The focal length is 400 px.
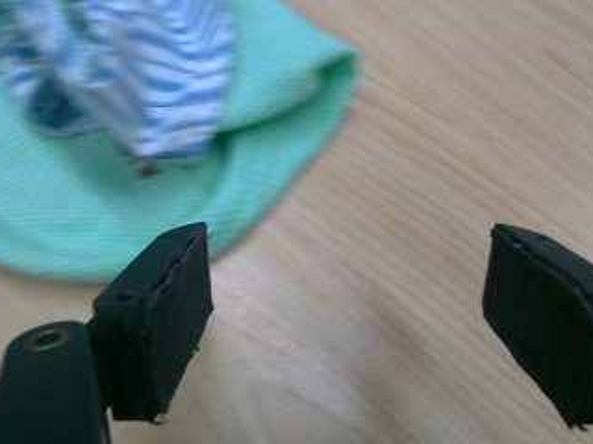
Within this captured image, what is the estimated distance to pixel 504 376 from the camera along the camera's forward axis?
12.4 cm

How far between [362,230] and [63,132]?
0.357 ft

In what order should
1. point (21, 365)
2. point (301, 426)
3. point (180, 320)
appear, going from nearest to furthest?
point (21, 365) → point (180, 320) → point (301, 426)

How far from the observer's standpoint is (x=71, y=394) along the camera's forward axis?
0.174 ft

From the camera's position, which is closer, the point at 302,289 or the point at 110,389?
the point at 110,389

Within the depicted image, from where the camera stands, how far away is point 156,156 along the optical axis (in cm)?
13.4

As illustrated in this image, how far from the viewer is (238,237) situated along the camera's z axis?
0.135 meters

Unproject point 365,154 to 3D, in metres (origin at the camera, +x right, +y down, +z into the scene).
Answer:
(0.028, -0.027, 0.159)

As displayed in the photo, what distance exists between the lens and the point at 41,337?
65 millimetres

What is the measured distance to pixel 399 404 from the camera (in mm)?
117

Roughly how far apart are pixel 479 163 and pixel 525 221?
1.17 inches

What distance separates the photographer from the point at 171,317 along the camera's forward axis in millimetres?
75

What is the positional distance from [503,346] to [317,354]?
0.203 feet

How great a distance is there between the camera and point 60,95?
0.467ft

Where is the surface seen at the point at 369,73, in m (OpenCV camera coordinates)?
(0.033, -0.068, 0.181)

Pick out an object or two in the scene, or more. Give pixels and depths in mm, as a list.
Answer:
- striped cloth (171,63): 143 mm
- green cloth (32,202): 129 mm

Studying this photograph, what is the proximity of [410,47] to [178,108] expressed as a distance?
4.75 inches

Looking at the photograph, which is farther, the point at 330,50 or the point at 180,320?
the point at 330,50
